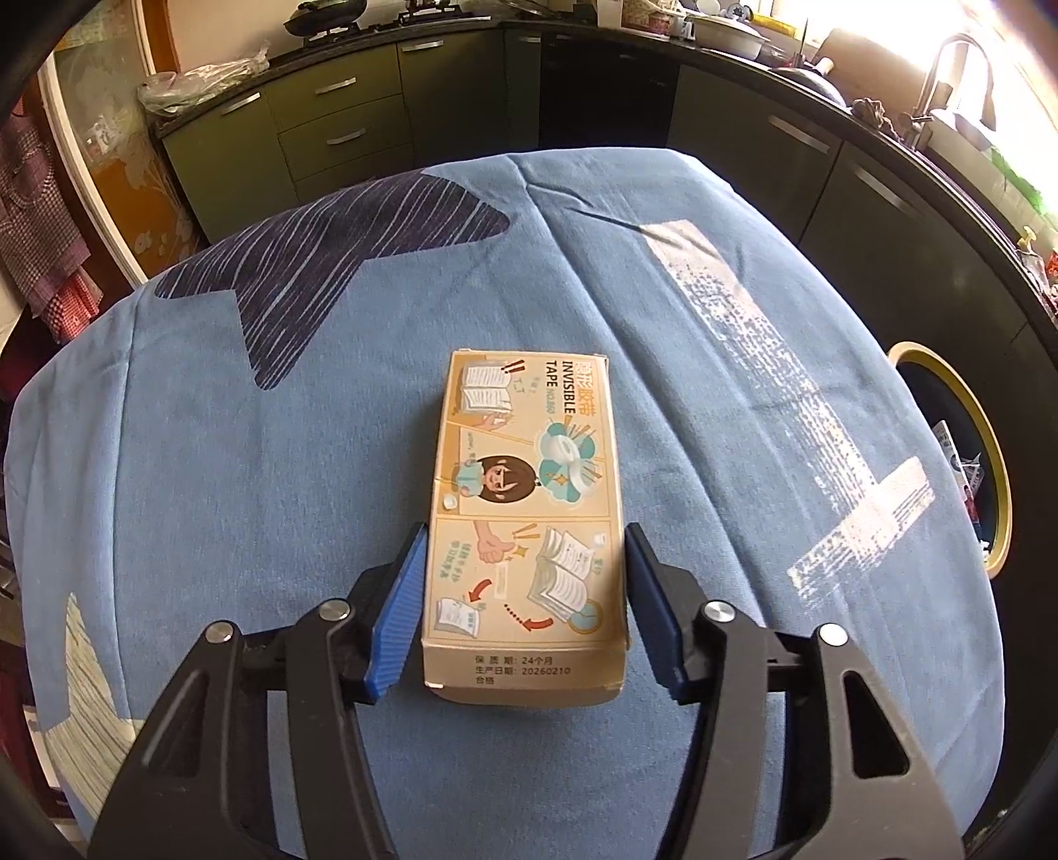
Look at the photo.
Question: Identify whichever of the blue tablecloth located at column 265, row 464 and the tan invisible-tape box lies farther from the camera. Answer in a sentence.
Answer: Of the blue tablecloth and the tan invisible-tape box, the one sitting further away is the blue tablecloth.

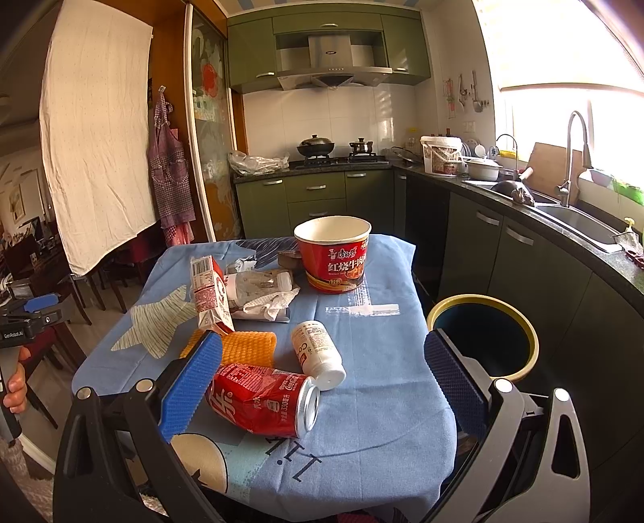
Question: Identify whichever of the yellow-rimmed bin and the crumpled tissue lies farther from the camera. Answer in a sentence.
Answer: Of the yellow-rimmed bin and the crumpled tissue, the one sitting further away is the yellow-rimmed bin.

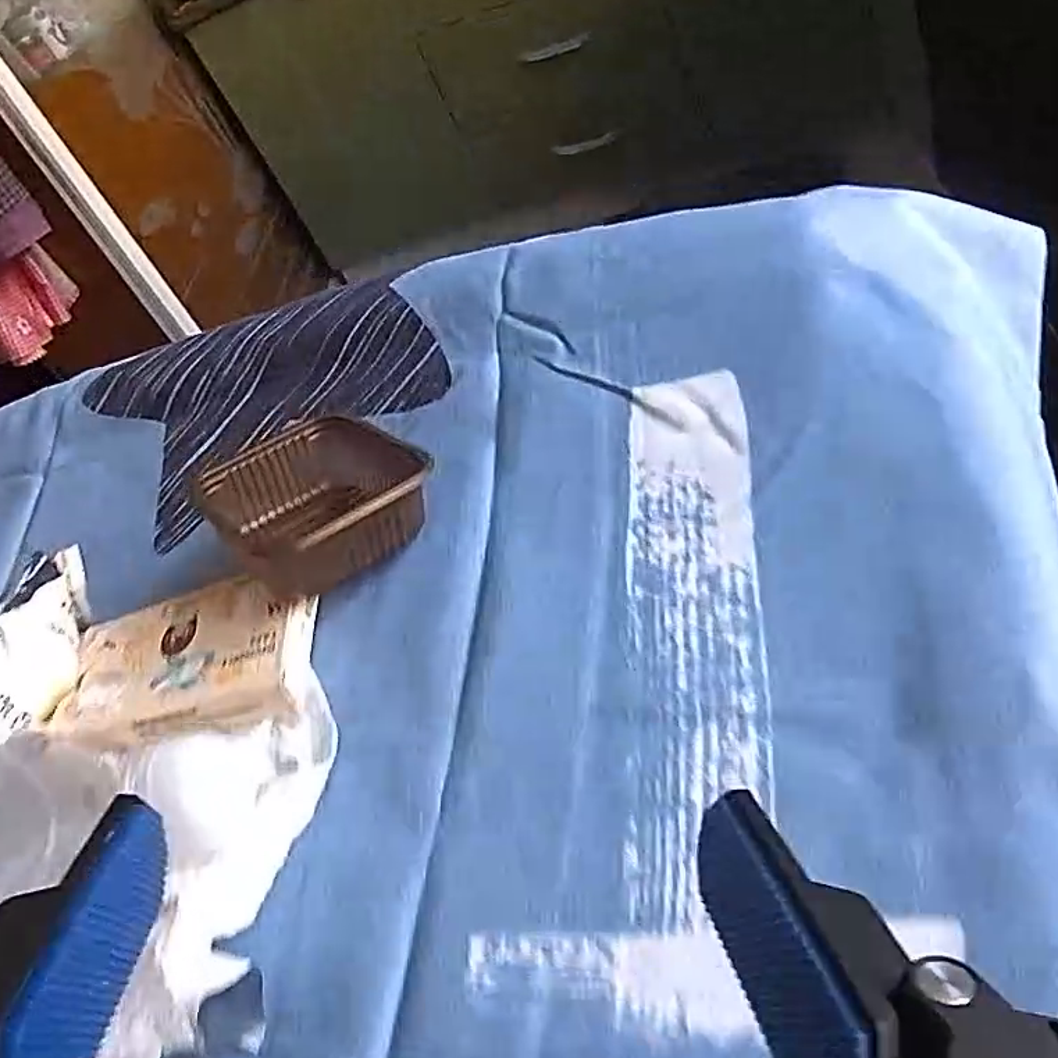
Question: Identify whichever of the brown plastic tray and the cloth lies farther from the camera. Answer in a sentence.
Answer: Of the brown plastic tray and the cloth, the one sitting further away is the brown plastic tray.

